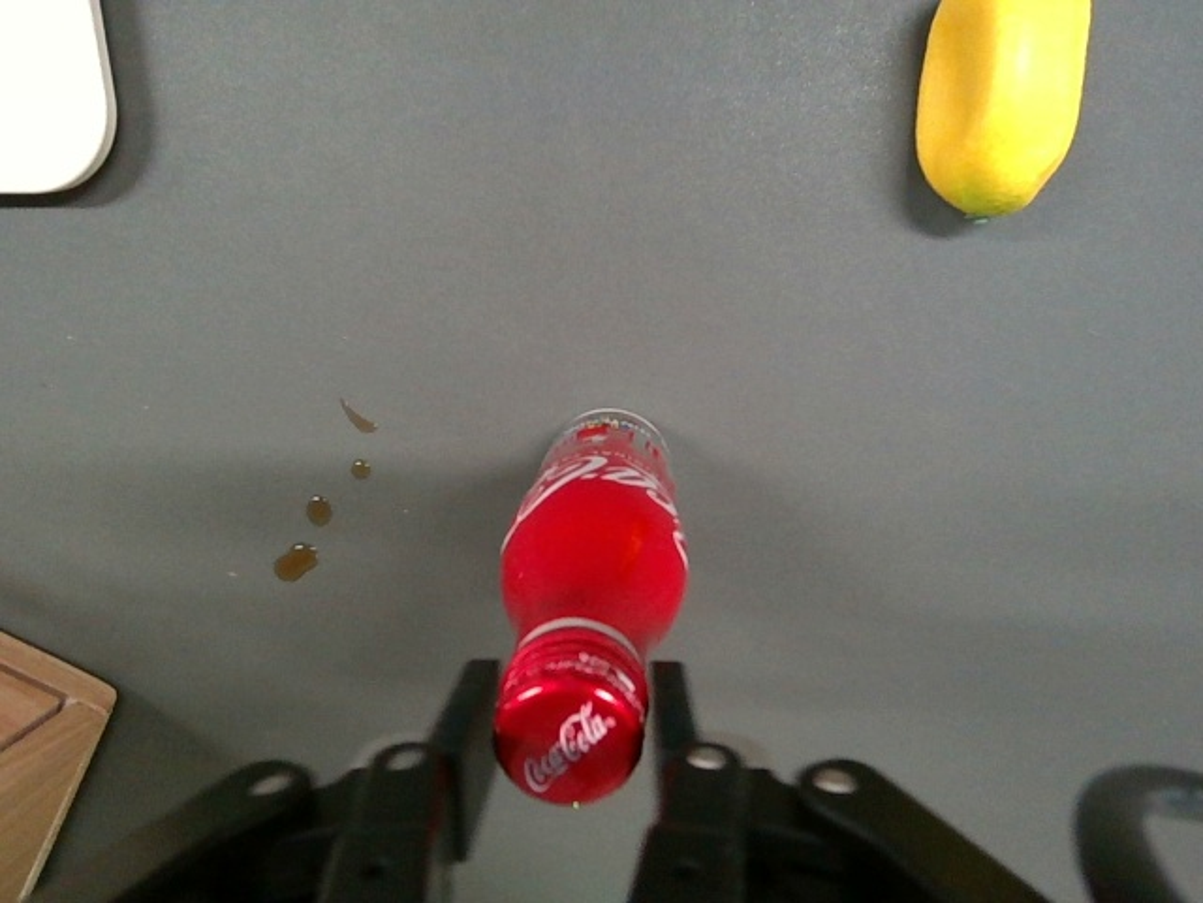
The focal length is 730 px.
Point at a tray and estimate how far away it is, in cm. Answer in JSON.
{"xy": [47, 95], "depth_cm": 27.0}
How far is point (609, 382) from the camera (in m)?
0.296
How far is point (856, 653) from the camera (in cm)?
32.1
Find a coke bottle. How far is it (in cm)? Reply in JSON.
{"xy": [594, 565], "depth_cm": 16.7}
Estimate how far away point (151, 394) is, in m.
0.302
